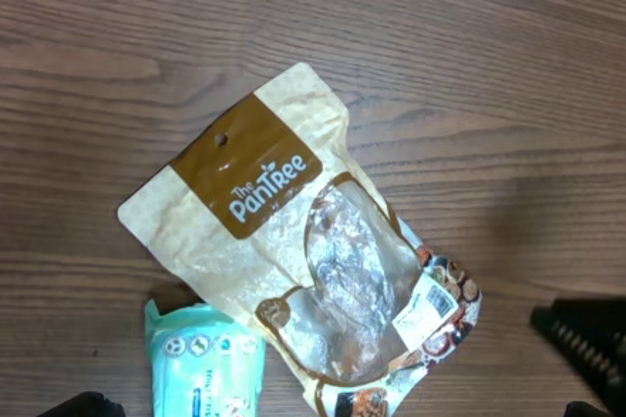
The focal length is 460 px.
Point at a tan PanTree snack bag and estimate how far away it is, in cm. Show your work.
Pixel: (263, 218)
Opposite edges: (204, 132), (428, 366)
Size in the image = √((428 − 204)² + (366 − 132)²) = 324 px
True size ≈ 21.1 cm
Depth = focal length × true size / size in the image = 460 × 21.1 / 324 = 30.0 cm
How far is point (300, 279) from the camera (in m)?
0.309
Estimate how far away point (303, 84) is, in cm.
30.3
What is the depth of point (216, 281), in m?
0.292
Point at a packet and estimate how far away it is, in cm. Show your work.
Pixel: (207, 355)
Opposite edges: (154, 399), (257, 403)
Size in the image = √((257 − 154)² + (403 − 399)²) = 103 px
True size ≈ 6.4 cm
Depth = focal length × true size / size in the image = 460 × 6.4 / 103 = 28.6 cm
